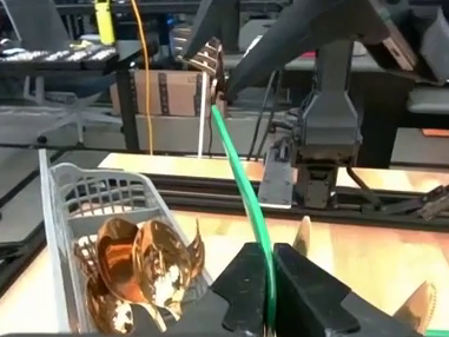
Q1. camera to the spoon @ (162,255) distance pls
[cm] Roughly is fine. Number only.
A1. 27

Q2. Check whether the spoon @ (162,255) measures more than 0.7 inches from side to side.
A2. yes

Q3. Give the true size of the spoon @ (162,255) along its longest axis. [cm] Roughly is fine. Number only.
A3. 6

